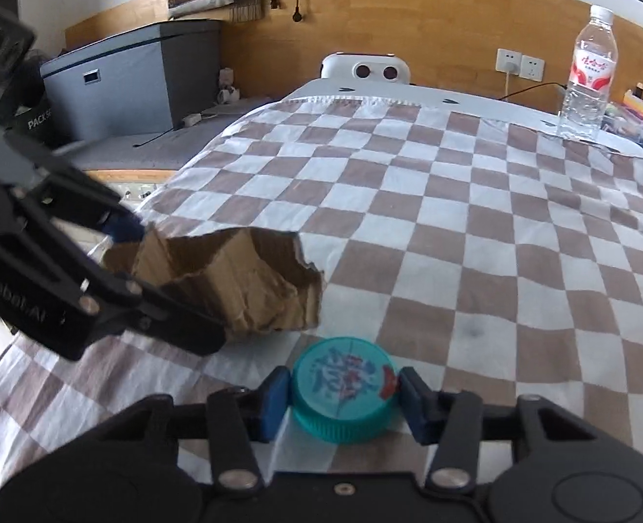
Is the spot at pixel <391, 268> nearer the camera than the spot at pixel <564, 389>, or is it the reverse?
=> spot at pixel <564, 389>
The spot at pixel <344, 357> or the spot at pixel <540, 96>, farther from camera?
=> spot at pixel <540, 96>
Checking: how far is the spot at pixel <157, 299> from my camera right now? Give it in inches. Leave out the unit.
=> 4.7
depth check: the spot at pixel <161, 326> beyond the spot at pixel <499, 364>?
=> No.
